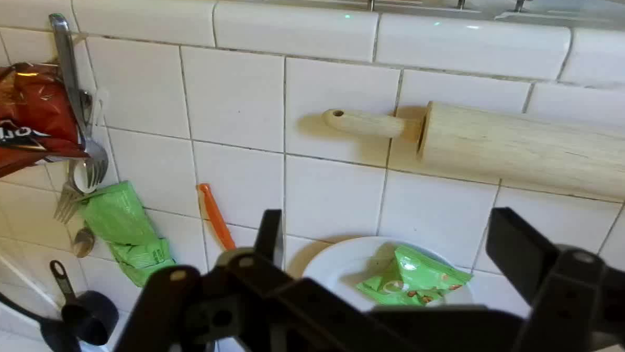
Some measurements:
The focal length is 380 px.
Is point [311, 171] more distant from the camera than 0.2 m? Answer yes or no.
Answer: Yes
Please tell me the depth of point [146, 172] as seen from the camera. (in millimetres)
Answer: 484
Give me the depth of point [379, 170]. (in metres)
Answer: 0.403
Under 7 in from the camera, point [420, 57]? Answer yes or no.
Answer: No
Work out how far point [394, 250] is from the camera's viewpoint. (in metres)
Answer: 0.423
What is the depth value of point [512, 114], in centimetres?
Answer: 33.0
